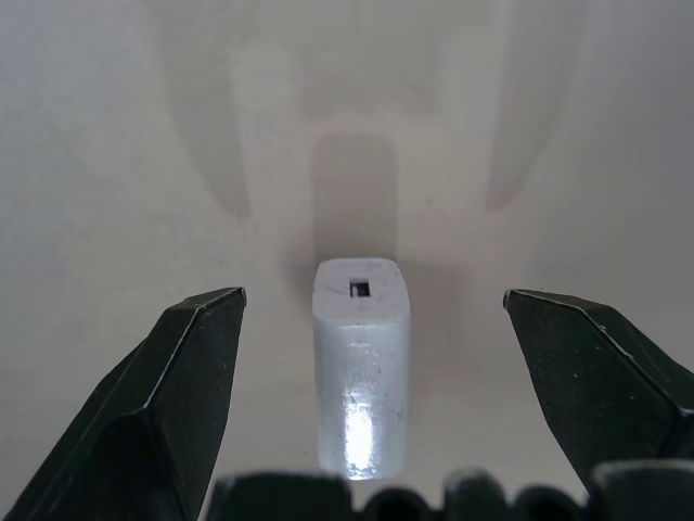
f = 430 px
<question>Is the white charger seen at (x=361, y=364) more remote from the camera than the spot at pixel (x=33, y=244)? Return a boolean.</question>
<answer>False</answer>
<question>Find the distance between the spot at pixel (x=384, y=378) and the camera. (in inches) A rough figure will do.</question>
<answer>4 inches</answer>
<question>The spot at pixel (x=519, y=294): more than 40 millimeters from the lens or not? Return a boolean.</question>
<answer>True</answer>
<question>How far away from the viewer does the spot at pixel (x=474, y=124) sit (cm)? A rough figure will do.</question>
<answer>12 centimeters</answer>
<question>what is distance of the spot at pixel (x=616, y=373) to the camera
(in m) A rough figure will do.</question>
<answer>0.07 meters</answer>
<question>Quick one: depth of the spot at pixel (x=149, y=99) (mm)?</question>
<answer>114 millimeters</answer>
